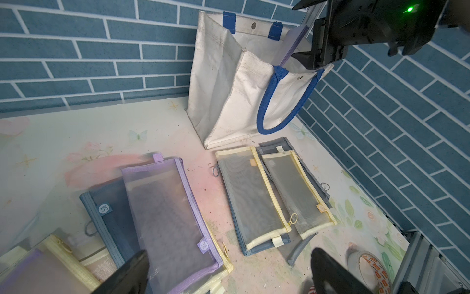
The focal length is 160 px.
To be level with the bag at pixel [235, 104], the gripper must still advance 0.320 m.
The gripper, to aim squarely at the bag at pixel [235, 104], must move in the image up.
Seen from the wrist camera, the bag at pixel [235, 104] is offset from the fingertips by 0.014 m to the right.
